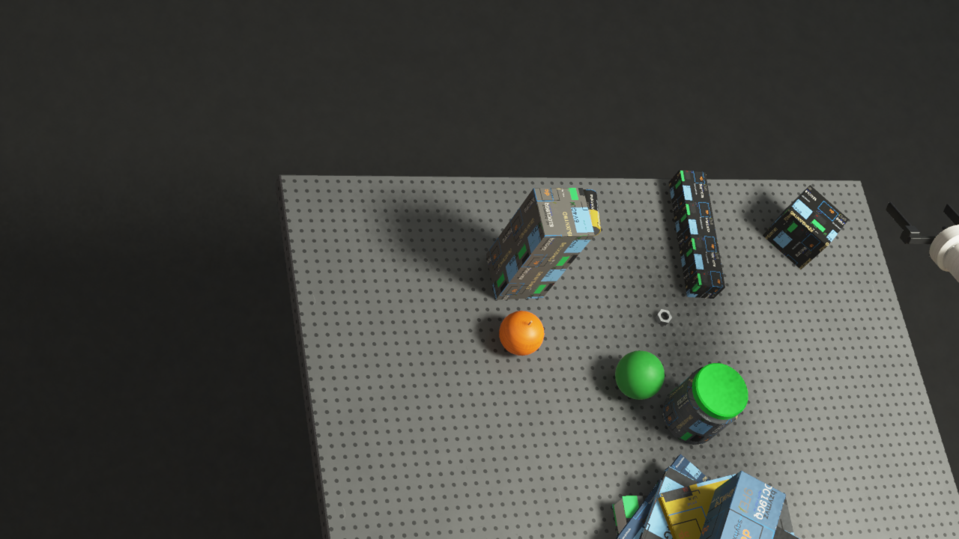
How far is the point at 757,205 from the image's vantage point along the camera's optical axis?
232.8 centimetres

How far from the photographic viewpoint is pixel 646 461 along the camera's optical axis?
2064mm

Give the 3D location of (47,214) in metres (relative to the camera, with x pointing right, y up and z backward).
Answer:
(-0.828, 0.106, -2.942)

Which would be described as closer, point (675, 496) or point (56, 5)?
point (675, 496)

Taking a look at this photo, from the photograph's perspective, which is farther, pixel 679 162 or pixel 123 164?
pixel 679 162

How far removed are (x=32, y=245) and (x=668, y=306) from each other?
132.7cm

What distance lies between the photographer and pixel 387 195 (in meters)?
2.122

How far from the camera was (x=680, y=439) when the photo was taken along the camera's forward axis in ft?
6.849

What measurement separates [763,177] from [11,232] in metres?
1.689

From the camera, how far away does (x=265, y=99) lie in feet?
10.563

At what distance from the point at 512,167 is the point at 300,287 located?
1392 millimetres

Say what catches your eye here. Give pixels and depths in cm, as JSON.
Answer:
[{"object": "box", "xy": [539, 242], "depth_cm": 195.8}]

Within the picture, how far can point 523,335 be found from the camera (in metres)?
2.029

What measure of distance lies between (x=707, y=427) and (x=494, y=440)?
0.940 ft

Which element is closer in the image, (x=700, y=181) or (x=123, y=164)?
(x=700, y=181)

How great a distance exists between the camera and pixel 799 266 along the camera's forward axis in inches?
90.32

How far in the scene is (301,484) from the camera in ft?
9.392

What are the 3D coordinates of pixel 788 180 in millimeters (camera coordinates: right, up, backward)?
(477, 137, -2370)
